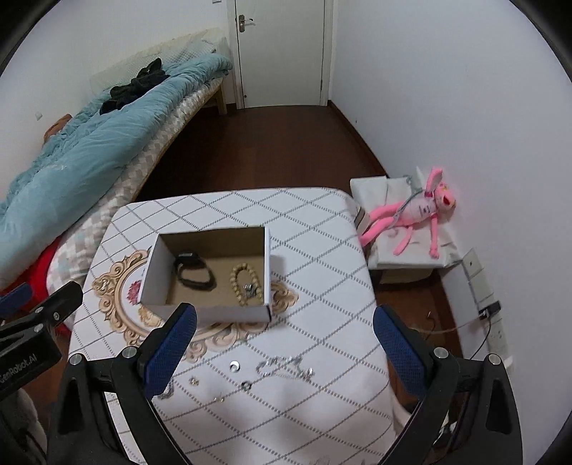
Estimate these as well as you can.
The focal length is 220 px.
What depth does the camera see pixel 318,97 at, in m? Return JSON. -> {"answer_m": 1.859}
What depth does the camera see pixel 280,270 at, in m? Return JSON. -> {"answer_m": 0.347}
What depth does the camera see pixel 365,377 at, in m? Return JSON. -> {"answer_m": 0.243}
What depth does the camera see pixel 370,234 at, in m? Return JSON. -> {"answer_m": 0.674}
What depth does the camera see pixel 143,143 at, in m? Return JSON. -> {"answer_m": 0.583}
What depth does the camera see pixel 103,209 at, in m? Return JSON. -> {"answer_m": 0.441}
